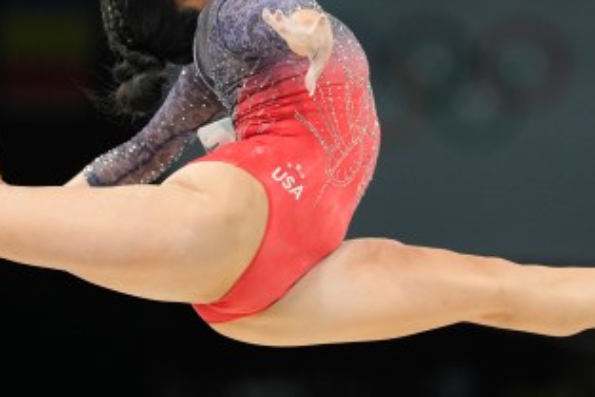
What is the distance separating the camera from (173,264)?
21.3 ft

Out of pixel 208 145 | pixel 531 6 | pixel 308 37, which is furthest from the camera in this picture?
pixel 531 6

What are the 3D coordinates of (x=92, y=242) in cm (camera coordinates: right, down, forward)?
(-36, 8, 640)

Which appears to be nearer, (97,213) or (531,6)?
(97,213)

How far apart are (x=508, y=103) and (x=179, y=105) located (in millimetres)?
8349

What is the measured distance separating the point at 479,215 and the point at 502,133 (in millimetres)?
372

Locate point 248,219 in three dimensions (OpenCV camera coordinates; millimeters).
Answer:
(-90, 38, 6655)

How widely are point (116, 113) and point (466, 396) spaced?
1023 centimetres

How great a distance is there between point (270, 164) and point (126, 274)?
45cm

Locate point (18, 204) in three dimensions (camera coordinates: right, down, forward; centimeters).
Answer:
(-49, 1, 640)

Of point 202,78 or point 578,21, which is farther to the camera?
point 578,21

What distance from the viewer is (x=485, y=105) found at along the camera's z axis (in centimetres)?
1586

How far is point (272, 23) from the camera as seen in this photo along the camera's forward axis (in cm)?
643

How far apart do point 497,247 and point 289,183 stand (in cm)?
925

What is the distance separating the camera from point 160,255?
6.45m

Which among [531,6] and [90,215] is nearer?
[90,215]

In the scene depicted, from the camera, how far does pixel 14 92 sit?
15843 millimetres

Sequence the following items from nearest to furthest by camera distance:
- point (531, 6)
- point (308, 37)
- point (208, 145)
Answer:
point (308, 37), point (208, 145), point (531, 6)

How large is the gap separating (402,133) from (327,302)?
8991mm

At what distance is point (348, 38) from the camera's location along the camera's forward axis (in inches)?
282

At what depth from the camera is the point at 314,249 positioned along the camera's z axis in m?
6.92

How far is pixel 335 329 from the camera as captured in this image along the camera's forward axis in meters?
6.94

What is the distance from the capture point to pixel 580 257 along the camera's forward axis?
16.0 m
